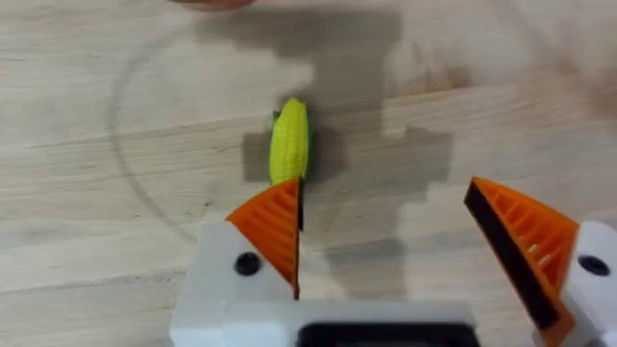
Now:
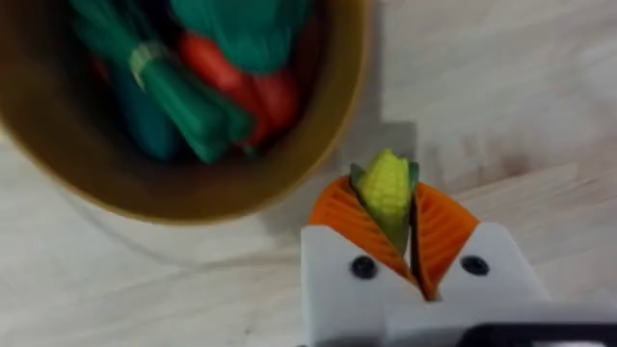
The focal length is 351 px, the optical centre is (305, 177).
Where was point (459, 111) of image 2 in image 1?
[410, 16]
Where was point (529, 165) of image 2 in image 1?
[472, 79]
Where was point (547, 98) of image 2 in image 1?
[487, 16]
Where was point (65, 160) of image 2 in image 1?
out of view
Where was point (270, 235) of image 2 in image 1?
[240, 110]
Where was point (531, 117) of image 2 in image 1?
[474, 32]
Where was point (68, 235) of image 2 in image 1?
[72, 80]
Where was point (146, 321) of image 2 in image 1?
[122, 178]
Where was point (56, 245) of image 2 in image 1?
[60, 88]
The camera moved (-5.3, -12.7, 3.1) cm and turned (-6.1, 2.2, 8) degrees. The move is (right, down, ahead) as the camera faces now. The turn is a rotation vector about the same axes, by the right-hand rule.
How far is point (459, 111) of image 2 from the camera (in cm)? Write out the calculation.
In image 1: (410, 16)
Lens distortion: small
With the camera's turn undone = (410, 16) rotated by (6.1, -2.2, -8) degrees = (374, -43)
Disparity in y = -43 - 111 = -154 px
Pixels from centre = -43 - 177 = -220 px
Depth = (focal length · move down - pixels from centre · move ahead) / disparity = (351 · (-12.7) - (-220) · 3.1) / (-154) = (-4457.7 - (-682)) / (-154) = -3775.7 / (-154) = 24.5 cm
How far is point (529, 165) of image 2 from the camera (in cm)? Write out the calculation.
In image 1: (472, 79)
Lens distortion: small
With the camera's turn undone = (472, 79) rotated by (6.1, -2.2, -8) degrees = (444, 17)
Disparity in y = 17 - 165 = -148 px
Pixels from centre = 17 - 177 = -160 px
Depth = (focal length · move down - pixels from centre · move ahead) / disparity = (351 · (-12.7) - (-160) · 3.1) / (-148) = (-4457.7 - (-496)) / (-148) = -3961.7 / (-148) = 26.8 cm
